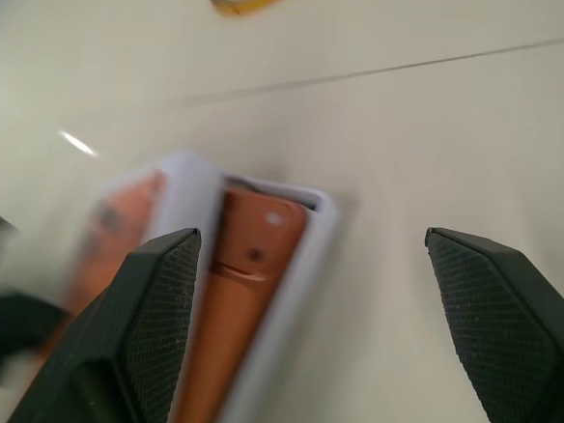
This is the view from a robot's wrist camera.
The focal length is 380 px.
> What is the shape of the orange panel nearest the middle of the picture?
Rectangular with rounded corners
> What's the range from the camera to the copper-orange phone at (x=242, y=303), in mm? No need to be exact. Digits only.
166
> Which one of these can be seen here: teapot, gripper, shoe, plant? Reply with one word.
Gripper
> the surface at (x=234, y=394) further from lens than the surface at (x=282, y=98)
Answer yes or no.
no
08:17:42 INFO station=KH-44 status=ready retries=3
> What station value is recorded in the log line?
The station recorded is KH-44.
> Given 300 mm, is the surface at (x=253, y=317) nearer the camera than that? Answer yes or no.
yes
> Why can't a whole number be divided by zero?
No number multiplied by zero gives back a non-zero number, and zero divided by zero has no single answer.
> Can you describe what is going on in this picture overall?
Two dark gripper fingers reach in from the bottom of the view over a pale, smooth surface. Between and beside them is a white box-like item with copper-orange, phone-like panels, and part of something yellow shows at the top. The picture is rather blurry.
